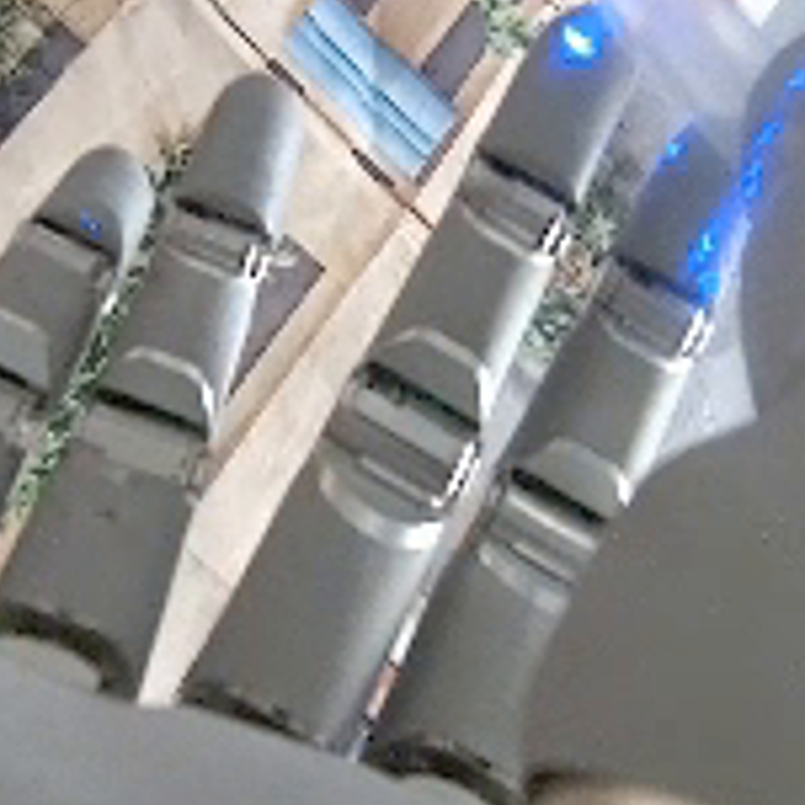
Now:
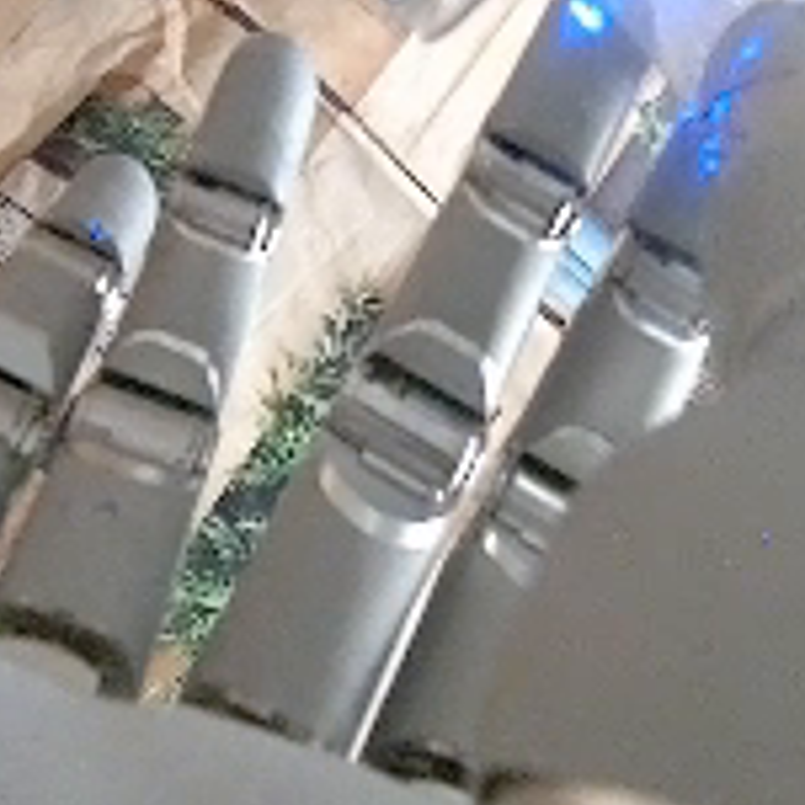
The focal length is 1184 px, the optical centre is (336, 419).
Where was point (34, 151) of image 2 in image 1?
out of view
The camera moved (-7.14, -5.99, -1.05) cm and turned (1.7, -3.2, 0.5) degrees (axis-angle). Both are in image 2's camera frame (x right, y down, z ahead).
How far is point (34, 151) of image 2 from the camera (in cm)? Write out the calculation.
Match in image 1: out of view, so can't triangulate
Depth ~ 68.5 cm
